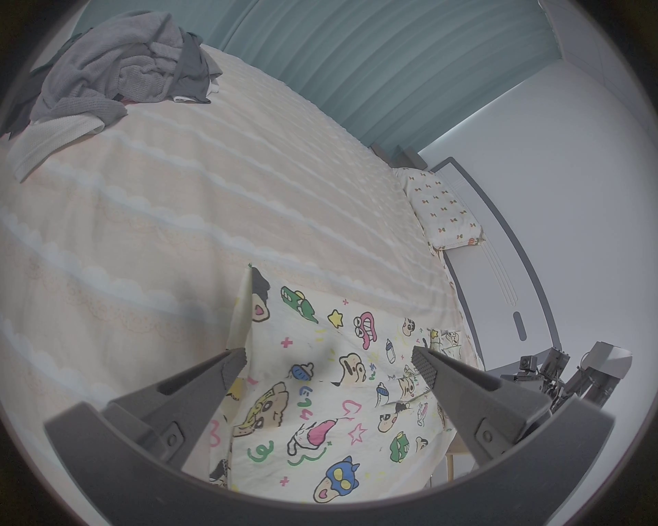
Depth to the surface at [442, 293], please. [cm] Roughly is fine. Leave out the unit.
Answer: 59
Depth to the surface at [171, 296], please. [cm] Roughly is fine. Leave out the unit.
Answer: 11
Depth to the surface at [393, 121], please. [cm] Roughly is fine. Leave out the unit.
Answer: 115
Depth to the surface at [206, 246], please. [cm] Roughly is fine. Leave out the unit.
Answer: 14
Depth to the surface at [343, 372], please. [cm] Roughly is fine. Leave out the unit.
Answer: 15
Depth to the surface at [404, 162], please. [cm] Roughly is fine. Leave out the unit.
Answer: 132
